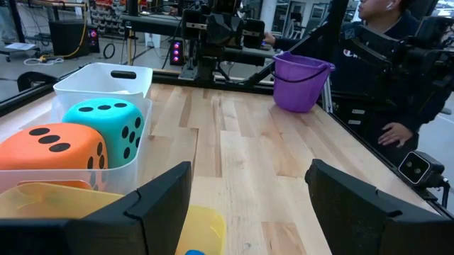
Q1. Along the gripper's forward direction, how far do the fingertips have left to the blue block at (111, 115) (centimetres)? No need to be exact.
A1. 18

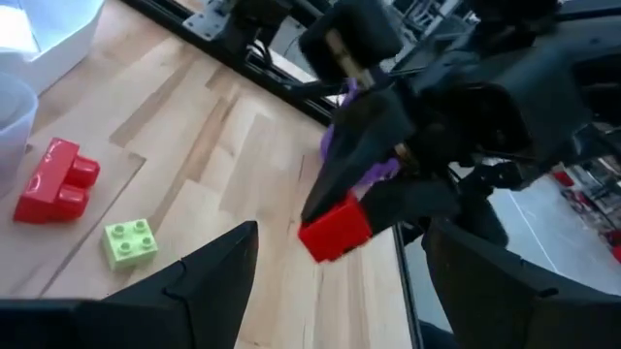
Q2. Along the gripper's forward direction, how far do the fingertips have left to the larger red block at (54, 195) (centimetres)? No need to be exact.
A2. 11

